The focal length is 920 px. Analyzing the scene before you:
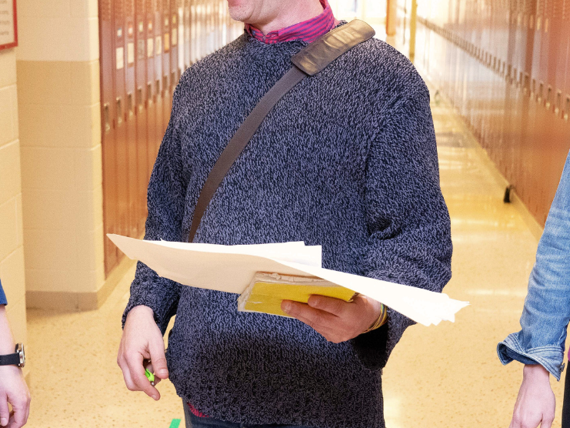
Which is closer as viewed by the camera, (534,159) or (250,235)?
(250,235)

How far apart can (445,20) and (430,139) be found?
33.9 feet

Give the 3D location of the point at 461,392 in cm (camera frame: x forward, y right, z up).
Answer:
(360, 68, -69)

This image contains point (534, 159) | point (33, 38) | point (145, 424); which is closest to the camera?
point (145, 424)

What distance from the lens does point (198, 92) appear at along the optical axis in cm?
149

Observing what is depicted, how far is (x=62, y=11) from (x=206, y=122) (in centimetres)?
291

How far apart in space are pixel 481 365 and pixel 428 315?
294 centimetres

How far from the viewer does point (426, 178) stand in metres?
1.36

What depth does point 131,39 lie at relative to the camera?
4.84 m

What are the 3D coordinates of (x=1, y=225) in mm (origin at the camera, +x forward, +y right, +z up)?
(3210, -983, -38)

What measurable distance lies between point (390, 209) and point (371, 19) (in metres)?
23.4

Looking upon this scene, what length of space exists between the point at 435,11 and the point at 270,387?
12.1 m

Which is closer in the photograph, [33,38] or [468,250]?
[33,38]

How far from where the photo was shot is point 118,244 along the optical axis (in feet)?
3.99

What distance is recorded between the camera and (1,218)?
127 inches

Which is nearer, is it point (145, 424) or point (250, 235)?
point (250, 235)

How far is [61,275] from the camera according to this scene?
447 cm

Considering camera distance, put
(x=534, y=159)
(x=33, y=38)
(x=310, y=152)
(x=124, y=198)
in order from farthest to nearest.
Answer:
(x=534, y=159)
(x=124, y=198)
(x=33, y=38)
(x=310, y=152)

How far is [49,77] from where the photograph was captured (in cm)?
420

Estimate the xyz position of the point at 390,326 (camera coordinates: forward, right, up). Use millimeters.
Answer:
(1323, 151, -160)

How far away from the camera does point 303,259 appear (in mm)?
1107

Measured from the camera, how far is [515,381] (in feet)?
12.1

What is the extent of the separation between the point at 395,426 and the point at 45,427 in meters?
1.23
